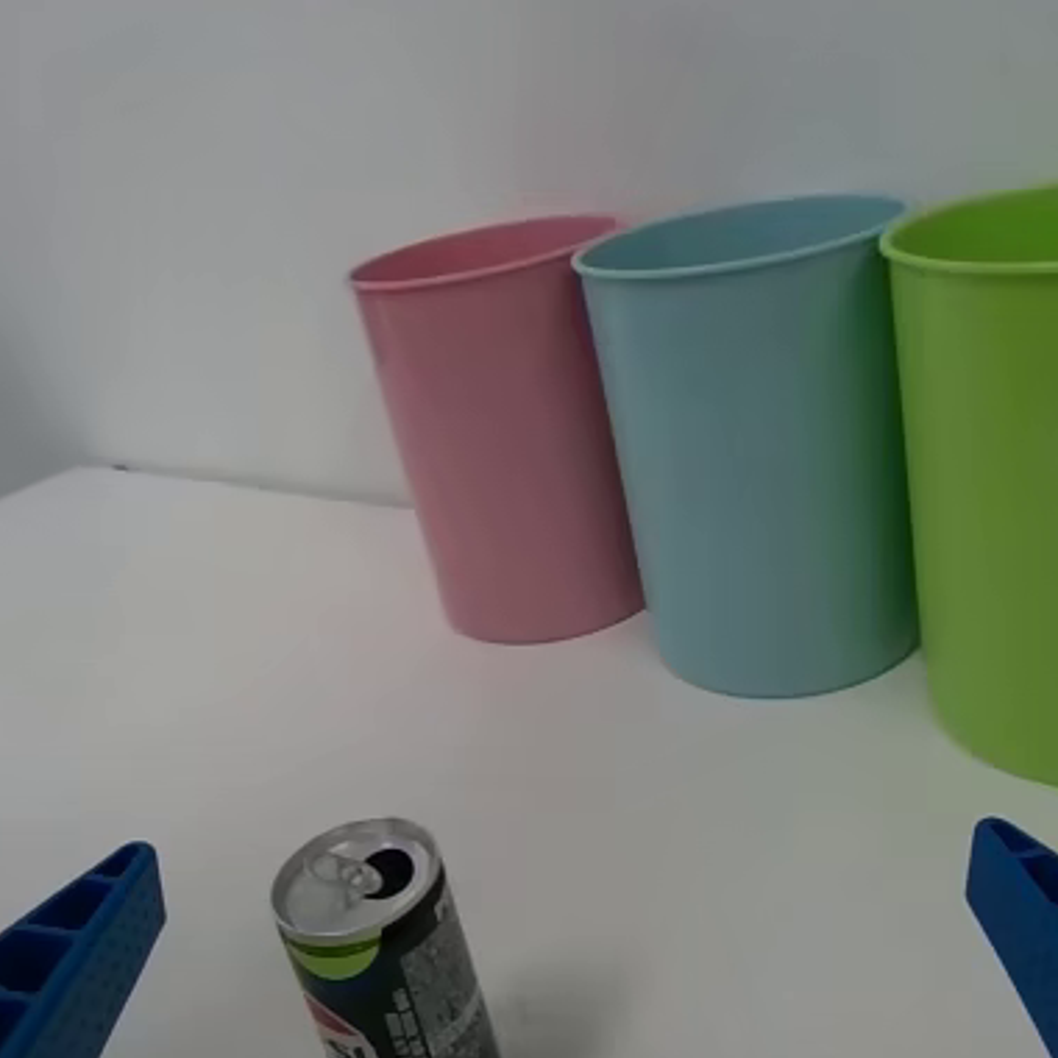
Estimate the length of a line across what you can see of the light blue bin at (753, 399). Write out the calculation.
Physical size ≈ 26.1 cm
Edge pixels: (738, 207), (755, 694)
Size in pixels = √((755 − 738)² + (694 − 207)²) = 487 px
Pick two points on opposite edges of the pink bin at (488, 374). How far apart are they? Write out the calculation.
Physical size ≈ 26.2 cm
Edge pixels: (481, 228), (512, 642)
Size in pixels = √((512 − 481)² + (642 − 228)²) = 415 px
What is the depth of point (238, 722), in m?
0.641
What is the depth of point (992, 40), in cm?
50.0
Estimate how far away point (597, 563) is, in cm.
64.2
